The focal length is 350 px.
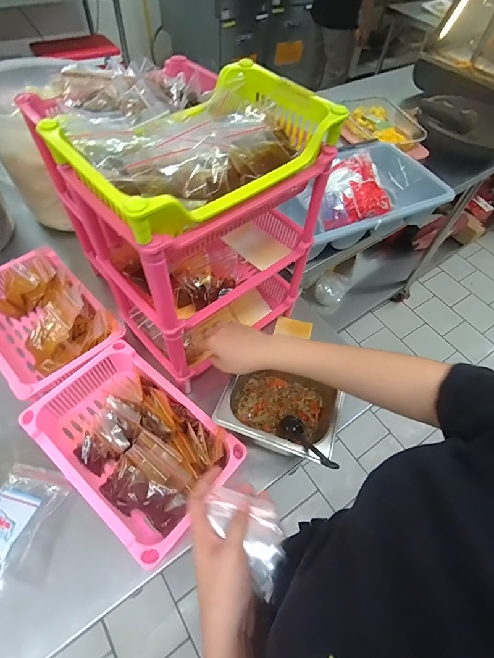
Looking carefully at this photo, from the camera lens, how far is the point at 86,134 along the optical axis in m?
0.369

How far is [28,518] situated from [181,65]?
2.477 ft

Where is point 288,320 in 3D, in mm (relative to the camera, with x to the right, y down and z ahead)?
(88, -18, 727)

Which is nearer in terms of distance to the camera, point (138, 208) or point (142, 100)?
point (138, 208)

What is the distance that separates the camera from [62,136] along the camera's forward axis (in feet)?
1.169

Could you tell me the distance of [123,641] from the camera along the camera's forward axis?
1054 millimetres

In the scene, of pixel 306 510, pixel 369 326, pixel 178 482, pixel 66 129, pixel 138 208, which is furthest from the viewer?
pixel 369 326

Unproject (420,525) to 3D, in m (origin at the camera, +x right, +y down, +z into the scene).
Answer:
(0.122, 0.138, 0.242)

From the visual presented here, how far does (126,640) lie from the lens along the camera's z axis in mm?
1054

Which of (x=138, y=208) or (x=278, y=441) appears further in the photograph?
(x=278, y=441)

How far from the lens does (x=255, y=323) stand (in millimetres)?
728

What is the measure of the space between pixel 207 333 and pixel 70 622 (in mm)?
422

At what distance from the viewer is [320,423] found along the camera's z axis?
57.8 cm

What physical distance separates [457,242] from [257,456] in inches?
81.25

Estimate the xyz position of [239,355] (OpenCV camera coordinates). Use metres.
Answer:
(-0.011, 0.037, 0.486)

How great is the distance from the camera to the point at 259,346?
1.569 feet

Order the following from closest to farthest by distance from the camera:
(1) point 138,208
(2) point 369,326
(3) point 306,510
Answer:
(1) point 138,208 → (3) point 306,510 → (2) point 369,326

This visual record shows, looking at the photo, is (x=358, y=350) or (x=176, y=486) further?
(x=176, y=486)

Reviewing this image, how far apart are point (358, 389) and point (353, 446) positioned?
3.663 feet

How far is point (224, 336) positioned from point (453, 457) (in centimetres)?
31.0

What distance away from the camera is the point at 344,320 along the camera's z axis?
1.848 m

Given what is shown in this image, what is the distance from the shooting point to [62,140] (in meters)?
0.347

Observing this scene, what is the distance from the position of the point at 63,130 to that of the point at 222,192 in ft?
0.579
